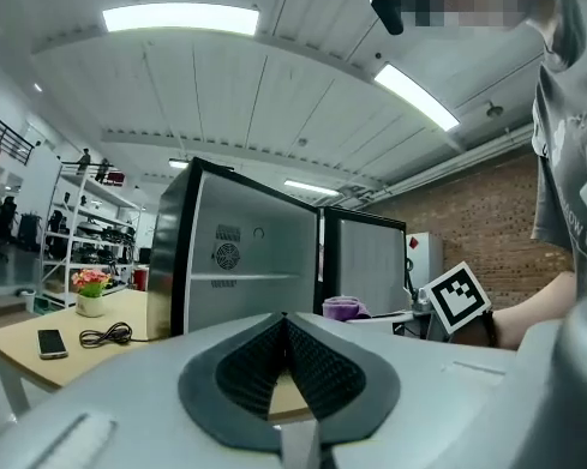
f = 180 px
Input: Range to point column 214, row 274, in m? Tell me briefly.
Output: About 0.51 m from the camera.
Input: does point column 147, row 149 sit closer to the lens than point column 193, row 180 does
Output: nope
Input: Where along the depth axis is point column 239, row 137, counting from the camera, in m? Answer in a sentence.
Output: It's roughly 2.57 m from the lens.
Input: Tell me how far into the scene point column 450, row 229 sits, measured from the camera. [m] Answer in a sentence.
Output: I'd estimate 2.49 m.
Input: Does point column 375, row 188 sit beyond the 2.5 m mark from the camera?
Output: yep
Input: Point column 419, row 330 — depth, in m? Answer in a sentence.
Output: It's about 0.19 m away.
